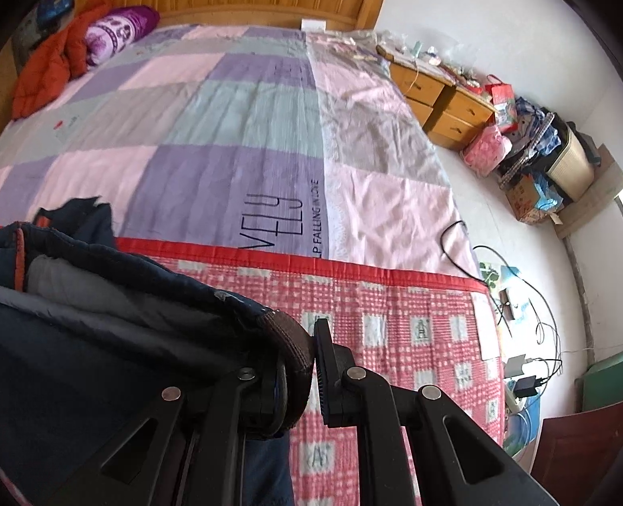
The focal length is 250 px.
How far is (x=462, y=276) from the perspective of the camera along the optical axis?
395 millimetres

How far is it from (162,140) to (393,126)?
563mm

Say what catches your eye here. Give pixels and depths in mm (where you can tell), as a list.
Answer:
- purple pillow (117, 27)
- jacket (109, 311)
- blanket (410, 323): 327 mm

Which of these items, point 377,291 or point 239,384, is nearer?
point 239,384

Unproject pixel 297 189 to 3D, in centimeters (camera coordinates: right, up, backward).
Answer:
(-2.2, 10.0, -38.4)

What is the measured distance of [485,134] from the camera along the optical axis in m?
1.339

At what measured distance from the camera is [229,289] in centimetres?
28.4

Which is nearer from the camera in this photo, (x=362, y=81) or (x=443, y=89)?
(x=362, y=81)

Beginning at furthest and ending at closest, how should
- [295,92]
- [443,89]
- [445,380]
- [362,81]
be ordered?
[443,89] → [362,81] → [295,92] → [445,380]

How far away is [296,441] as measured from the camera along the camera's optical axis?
216 mm

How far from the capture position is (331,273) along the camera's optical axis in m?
0.329

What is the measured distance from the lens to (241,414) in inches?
2.38

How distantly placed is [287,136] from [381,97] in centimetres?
45.8

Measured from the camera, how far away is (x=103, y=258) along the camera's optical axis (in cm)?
12.6

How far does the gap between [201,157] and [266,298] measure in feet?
0.886

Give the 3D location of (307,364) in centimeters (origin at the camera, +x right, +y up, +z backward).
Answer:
(-0.1, -4.2, -8.6)

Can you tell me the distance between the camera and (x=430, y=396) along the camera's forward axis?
60mm

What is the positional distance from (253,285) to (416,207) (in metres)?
0.340
